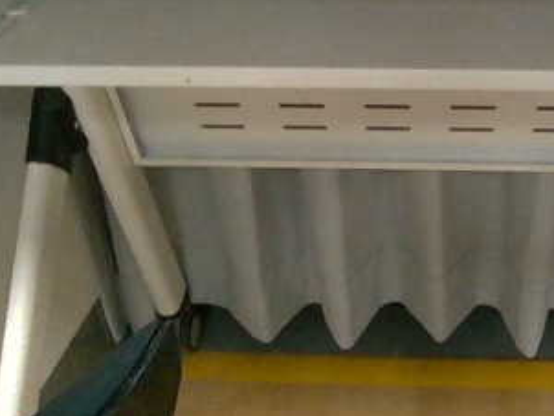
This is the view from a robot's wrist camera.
which is nearer, the point at x=35, y=316 or the point at x=99, y=275
The point at x=35, y=316 is closest.
Judge whether the point at x=39, y=147 lies more than 500 mm away from the camera. Return a boolean.
True
distance from camera to the point at x=455, y=110, in millimetres? A rough figure will do.
Roughly 732 mm from the viewpoint.
